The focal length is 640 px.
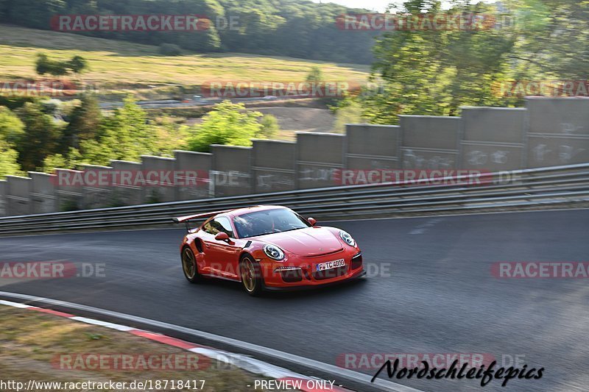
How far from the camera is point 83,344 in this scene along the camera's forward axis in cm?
776

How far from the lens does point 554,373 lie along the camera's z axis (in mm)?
5652

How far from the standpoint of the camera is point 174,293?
11.0 meters

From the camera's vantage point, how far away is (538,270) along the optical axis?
31.2 feet

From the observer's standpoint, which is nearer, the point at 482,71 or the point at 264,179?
the point at 264,179

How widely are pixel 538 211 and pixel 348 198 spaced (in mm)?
5277

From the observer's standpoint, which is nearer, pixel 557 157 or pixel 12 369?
pixel 12 369

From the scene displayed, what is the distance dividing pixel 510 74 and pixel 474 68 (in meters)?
1.42

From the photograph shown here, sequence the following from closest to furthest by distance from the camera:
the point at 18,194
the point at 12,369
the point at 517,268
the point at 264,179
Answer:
the point at 12,369 < the point at 517,268 < the point at 264,179 < the point at 18,194

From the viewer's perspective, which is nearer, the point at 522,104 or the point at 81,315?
the point at 81,315

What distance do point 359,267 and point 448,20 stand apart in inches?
775

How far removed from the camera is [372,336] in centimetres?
726

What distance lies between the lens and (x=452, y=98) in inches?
1004

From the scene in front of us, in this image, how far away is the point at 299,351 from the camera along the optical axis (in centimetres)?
703

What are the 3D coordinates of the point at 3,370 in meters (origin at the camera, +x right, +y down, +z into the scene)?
(-2.90, 1.74, 6.43)

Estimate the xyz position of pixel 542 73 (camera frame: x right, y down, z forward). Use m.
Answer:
(9.15, -4.54, 23.80)

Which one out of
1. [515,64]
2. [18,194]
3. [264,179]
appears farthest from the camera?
[18,194]

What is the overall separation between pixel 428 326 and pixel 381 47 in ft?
74.6

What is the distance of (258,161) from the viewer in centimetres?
2155

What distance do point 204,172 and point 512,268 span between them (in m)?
15.7

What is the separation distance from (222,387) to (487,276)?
5123 millimetres

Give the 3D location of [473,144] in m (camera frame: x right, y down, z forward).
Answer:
(4.41, -1.27, 15.93)

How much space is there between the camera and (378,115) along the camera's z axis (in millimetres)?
27328
